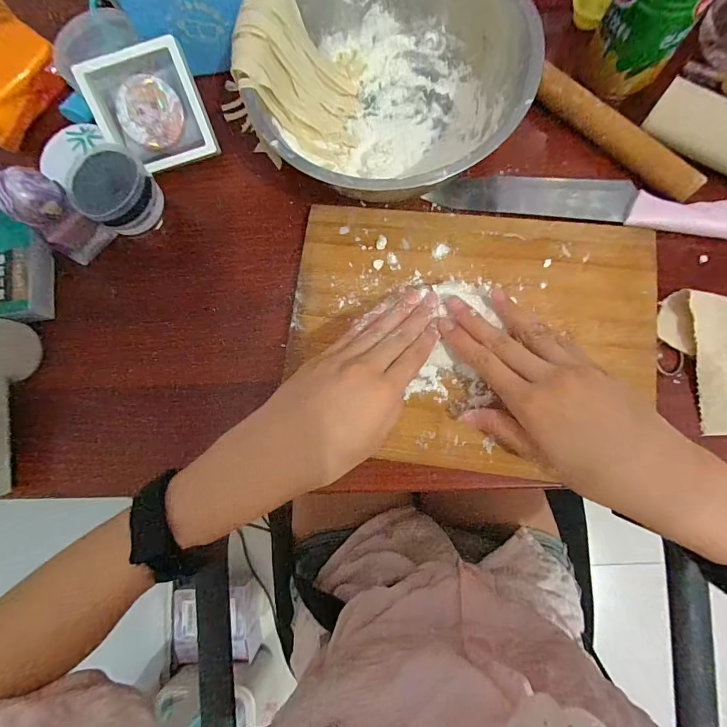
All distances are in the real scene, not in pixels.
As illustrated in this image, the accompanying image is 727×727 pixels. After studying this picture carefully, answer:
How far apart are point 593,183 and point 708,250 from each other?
0.104m

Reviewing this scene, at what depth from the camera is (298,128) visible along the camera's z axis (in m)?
0.347

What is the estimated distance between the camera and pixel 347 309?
1.071ft

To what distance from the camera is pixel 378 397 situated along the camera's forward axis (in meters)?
0.250

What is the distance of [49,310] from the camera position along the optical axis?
1.163 feet

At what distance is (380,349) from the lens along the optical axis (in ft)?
0.887

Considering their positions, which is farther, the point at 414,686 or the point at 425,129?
the point at 425,129

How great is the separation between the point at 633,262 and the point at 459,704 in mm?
327

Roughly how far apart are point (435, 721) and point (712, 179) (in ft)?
1.419

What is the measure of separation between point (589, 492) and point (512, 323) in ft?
0.393

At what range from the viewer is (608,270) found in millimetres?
316

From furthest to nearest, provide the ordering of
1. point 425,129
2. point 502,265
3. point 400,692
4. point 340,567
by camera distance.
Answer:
point 340,567 > point 425,129 > point 502,265 > point 400,692

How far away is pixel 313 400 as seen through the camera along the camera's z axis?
242mm

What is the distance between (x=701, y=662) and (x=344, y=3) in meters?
0.691

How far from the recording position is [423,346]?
0.284 meters

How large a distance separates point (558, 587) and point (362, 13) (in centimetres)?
60.4

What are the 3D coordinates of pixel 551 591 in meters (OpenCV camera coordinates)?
(0.204, 0.248, 0.434)

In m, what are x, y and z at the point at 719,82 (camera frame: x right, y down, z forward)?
(0.312, -0.245, 0.349)

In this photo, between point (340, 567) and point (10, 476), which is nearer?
point (10, 476)

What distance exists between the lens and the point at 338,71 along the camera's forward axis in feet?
1.200

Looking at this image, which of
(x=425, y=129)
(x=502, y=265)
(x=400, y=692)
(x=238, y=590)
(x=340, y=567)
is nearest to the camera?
(x=400, y=692)

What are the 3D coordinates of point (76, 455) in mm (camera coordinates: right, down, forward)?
(-261, 84, 362)

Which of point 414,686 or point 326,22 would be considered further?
point 326,22
